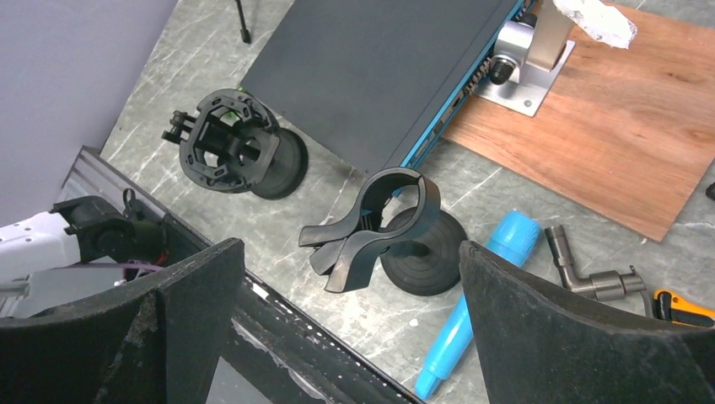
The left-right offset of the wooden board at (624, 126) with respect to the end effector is 28 cm to the right.
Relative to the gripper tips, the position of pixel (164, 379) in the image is lower.
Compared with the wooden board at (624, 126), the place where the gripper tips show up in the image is lower.
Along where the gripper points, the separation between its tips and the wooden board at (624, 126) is 23 cm.
